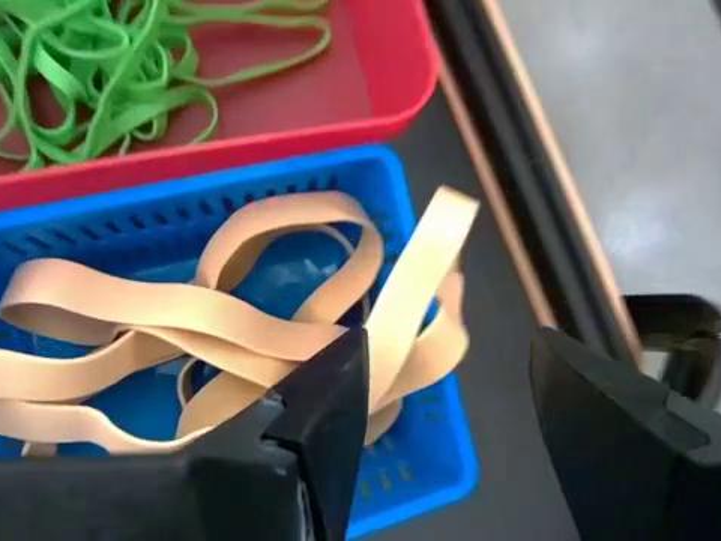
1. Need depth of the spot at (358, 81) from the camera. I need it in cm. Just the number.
21.2
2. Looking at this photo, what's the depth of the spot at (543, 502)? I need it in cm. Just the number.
20.9
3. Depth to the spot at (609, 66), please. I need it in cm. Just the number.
113.7
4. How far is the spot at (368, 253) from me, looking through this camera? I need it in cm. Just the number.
17.4
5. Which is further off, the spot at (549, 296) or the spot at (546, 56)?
spot at (546, 56)
